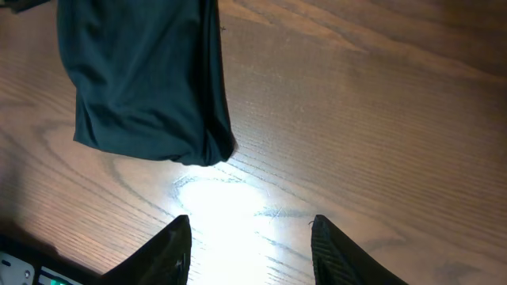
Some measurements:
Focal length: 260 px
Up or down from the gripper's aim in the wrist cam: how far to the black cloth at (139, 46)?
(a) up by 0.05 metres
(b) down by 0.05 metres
(a) up by 0.05 metres
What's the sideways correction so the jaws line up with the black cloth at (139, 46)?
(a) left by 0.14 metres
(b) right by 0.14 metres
(a) left by 0.14 metres
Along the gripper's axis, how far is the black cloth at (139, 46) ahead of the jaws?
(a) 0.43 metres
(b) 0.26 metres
(b) 0.26 metres
